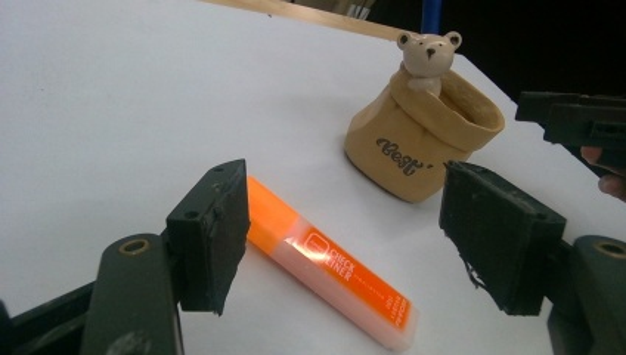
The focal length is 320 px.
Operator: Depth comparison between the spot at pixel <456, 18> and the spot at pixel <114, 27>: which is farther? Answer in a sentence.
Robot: When the spot at pixel <456, 18> and the spot at pixel <114, 27> are compared by camera distance, the farther is the spot at pixel <456, 18>.
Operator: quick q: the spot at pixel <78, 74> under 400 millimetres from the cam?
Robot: Yes
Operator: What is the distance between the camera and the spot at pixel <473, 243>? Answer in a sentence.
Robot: The spot at pixel <473, 243> is at a depth of 89 millimetres.
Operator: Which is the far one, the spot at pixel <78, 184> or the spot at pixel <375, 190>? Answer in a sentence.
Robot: When the spot at pixel <78, 184> and the spot at pixel <375, 190> are compared by camera distance, the farther is the spot at pixel <375, 190>.
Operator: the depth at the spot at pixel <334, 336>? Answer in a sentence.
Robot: Along the camera's viewing axis, the spot at pixel <334, 336> is 152 millimetres out.
